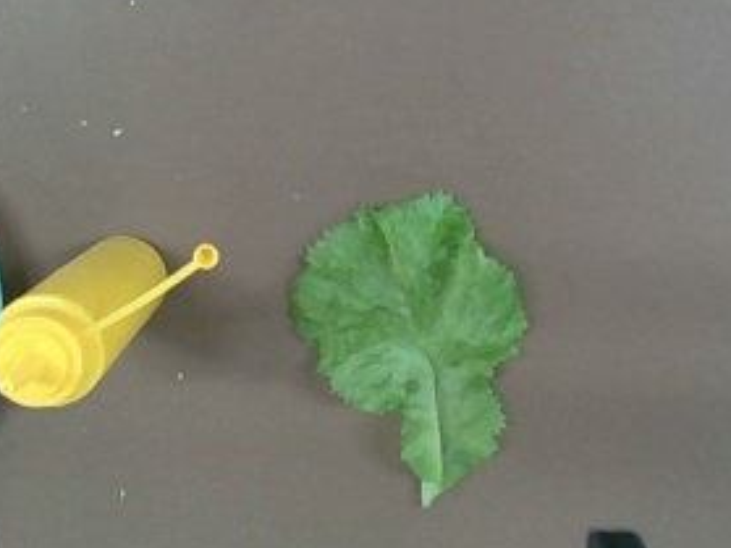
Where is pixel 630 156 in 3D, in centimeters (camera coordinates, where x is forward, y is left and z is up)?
(53.9, -14.2, 6.4)

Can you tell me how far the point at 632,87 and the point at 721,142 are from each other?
57 mm

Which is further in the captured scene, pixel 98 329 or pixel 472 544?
pixel 472 544

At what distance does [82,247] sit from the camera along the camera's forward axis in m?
0.547

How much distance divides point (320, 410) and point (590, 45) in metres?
0.245

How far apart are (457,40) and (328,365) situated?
0.610 feet

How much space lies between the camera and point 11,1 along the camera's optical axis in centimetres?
51.8

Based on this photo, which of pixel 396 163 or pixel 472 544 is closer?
pixel 396 163

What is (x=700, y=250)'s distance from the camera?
55.1cm

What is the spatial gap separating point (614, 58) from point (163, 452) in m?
0.326

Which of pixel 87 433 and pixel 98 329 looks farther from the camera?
pixel 87 433

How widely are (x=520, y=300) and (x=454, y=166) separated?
0.266 feet

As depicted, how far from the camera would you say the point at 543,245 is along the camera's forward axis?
54.9 cm

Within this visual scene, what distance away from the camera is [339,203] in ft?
1.782

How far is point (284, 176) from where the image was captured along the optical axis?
54.0 centimetres

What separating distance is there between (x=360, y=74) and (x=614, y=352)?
0.206m

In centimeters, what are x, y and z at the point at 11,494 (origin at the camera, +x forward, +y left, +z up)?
(57.8, 19.8, -12.2)

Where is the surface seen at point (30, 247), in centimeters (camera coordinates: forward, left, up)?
(54.7, 18.1, 1.5)

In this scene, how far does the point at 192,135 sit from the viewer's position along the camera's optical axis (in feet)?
1.753

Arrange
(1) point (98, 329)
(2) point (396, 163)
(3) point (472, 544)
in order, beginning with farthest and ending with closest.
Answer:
1. (3) point (472, 544)
2. (2) point (396, 163)
3. (1) point (98, 329)

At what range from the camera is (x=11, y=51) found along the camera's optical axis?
1.717 ft

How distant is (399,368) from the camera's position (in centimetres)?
54.4

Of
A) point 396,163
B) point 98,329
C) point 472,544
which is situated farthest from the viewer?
point 472,544
